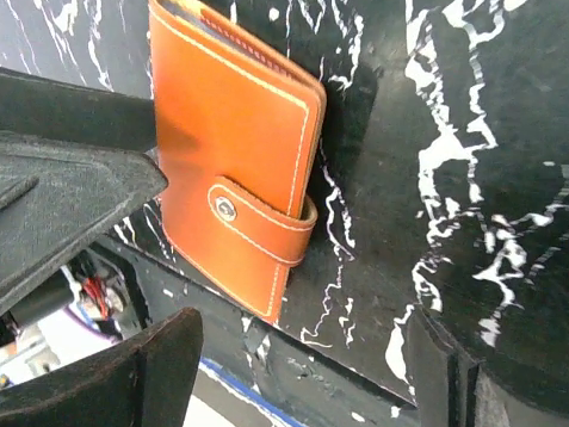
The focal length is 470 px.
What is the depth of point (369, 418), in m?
0.221
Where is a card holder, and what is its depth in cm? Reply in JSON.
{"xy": [240, 110], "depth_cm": 14.4}
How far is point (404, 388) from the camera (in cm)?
18.7
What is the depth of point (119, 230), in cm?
29.5
